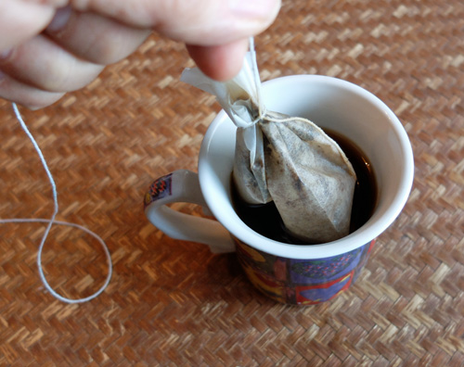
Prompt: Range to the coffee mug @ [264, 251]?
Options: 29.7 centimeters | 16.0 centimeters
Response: 29.7 centimeters

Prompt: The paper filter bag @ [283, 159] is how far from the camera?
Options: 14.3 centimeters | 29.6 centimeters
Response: 29.6 centimeters

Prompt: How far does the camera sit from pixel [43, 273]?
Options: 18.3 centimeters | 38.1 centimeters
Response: 38.1 centimeters

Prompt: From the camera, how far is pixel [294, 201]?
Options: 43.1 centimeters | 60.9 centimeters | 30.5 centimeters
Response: 30.5 centimeters

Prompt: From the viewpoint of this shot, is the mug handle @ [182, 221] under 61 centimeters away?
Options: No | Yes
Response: Yes

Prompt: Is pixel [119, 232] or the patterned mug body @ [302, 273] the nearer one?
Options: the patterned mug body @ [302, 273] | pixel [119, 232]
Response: the patterned mug body @ [302, 273]

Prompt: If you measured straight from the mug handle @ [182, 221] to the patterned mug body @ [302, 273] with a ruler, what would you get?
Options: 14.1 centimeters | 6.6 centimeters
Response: 6.6 centimeters

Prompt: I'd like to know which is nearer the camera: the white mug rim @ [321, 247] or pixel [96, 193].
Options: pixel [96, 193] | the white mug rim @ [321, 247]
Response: the white mug rim @ [321, 247]

